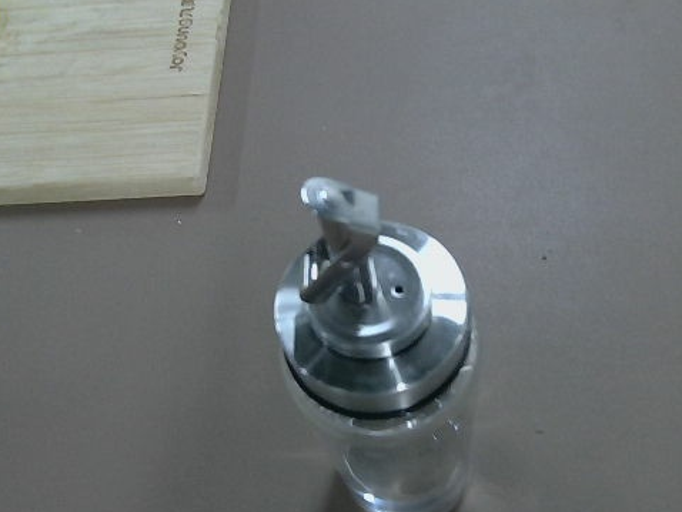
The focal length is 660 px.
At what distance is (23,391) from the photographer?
0.346m

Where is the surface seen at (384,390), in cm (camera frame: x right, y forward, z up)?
(1.1, 15.8, -3.3)

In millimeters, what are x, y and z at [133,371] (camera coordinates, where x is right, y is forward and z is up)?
(-107, 346, -60)

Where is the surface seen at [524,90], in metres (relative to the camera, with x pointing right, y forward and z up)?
(0.113, 0.407, 0.102)

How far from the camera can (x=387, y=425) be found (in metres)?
0.168

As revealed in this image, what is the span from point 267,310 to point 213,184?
0.310 feet

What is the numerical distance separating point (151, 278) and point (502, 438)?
208 mm

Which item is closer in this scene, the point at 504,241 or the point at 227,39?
the point at 504,241

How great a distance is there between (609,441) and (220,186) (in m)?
0.257

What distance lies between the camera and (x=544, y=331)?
0.325m

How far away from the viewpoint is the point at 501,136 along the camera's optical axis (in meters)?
0.391

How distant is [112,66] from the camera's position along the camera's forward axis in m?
0.443

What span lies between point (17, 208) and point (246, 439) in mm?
212

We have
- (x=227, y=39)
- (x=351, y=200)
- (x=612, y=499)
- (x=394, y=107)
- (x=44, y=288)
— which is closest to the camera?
(x=351, y=200)

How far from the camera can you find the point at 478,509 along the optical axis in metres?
0.287

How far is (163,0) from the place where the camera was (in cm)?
47.0

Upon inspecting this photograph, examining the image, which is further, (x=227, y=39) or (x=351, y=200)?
(x=227, y=39)

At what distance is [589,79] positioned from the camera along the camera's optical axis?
406 millimetres

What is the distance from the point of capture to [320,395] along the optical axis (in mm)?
165

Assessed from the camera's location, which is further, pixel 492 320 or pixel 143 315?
pixel 143 315

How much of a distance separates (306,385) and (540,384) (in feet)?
0.595

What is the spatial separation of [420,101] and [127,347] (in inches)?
8.80

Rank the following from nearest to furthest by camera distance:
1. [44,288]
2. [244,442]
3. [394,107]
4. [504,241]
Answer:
1. [244,442]
2. [504,241]
3. [44,288]
4. [394,107]
